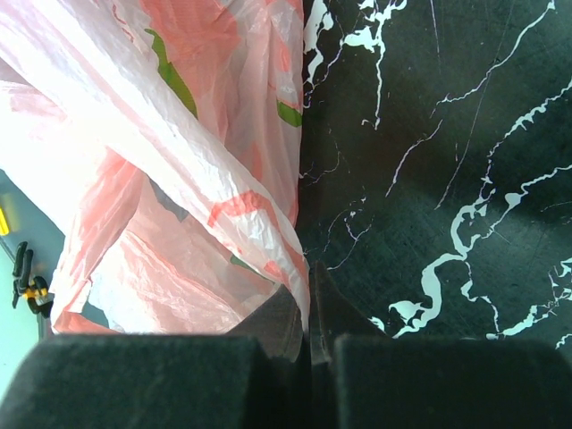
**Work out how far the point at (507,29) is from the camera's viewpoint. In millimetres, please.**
159 mm

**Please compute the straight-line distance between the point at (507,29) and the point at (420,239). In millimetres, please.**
112 mm

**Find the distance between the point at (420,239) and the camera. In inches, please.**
8.6 in

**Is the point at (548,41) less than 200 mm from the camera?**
Yes

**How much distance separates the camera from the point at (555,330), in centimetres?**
18.4 cm

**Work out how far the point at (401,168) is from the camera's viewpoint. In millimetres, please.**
212 mm

